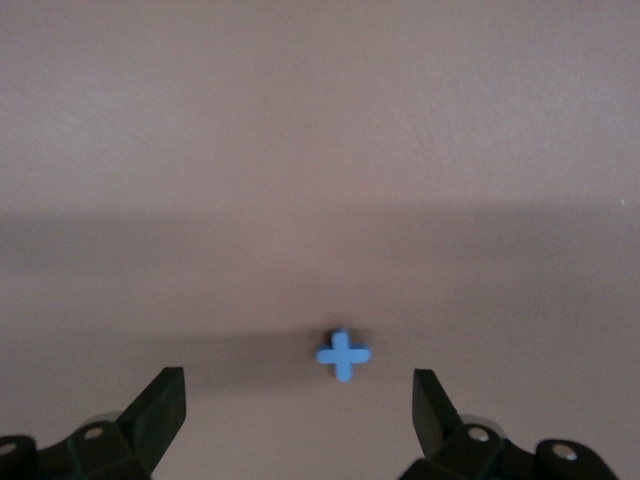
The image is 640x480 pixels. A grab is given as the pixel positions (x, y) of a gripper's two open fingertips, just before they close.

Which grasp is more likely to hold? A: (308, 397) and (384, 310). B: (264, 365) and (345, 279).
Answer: A

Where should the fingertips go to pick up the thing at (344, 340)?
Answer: [[309, 327], [371, 374]]

